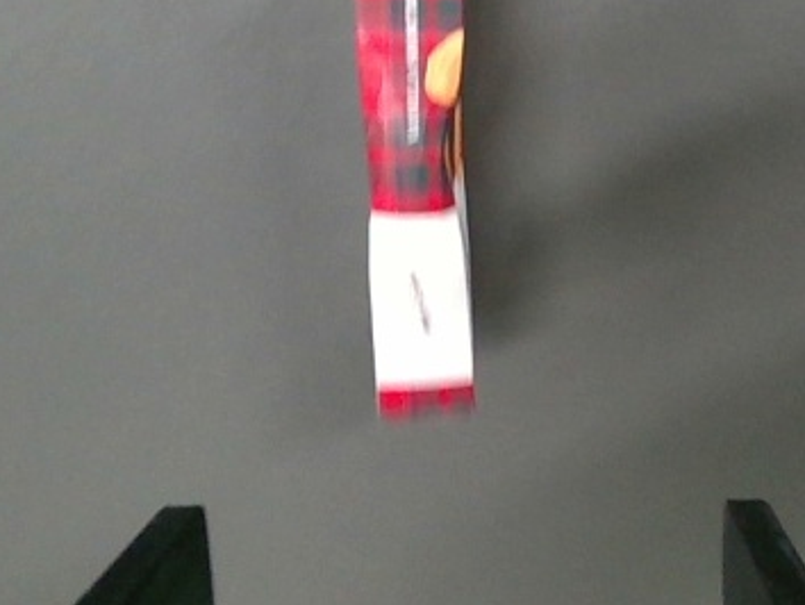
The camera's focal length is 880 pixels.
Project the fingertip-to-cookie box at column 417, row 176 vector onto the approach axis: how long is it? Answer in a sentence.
The forward distance from the fingertips along the gripper's pointing direction to the cookie box is 7.2 inches.
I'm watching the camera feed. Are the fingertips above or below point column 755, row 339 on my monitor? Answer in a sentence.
The fingertips appear below point column 755, row 339 in the photo.
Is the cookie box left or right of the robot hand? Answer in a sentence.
Measured against the claw, the cookie box lies left.
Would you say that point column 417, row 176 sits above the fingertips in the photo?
Yes.
